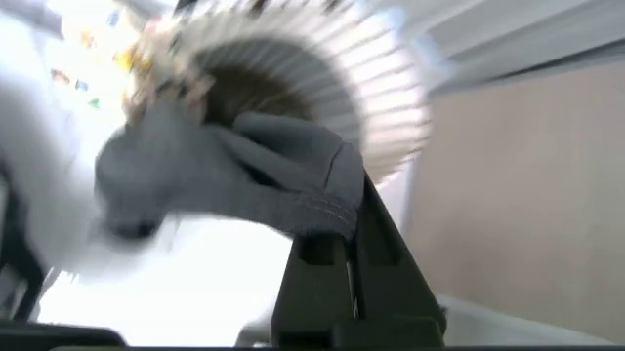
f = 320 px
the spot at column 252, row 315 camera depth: 87.4 cm
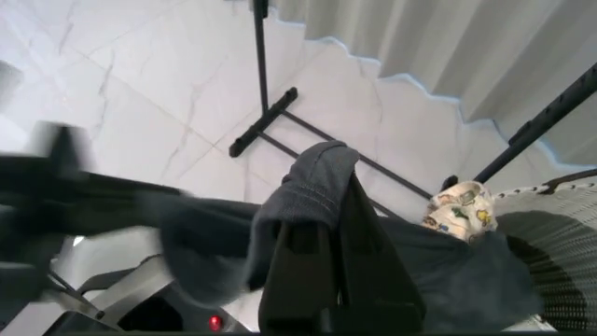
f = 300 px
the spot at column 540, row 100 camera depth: 105.2 cm
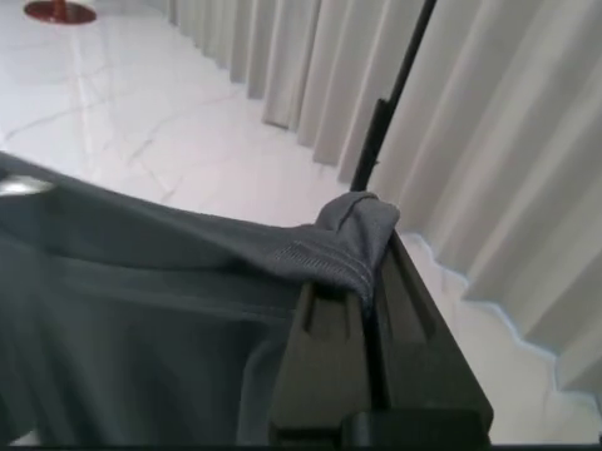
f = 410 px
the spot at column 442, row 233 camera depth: 158.9 cm
